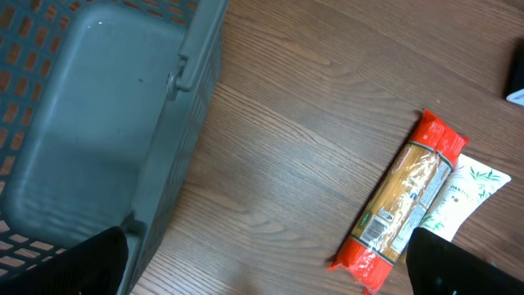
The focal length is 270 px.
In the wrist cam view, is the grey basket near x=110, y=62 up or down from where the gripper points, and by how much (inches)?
up by 0.4 inches
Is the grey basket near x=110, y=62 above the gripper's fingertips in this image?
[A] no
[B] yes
[B]
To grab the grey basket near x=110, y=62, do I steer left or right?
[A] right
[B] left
[B]
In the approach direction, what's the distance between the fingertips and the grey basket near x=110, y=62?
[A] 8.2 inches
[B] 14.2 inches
[B]
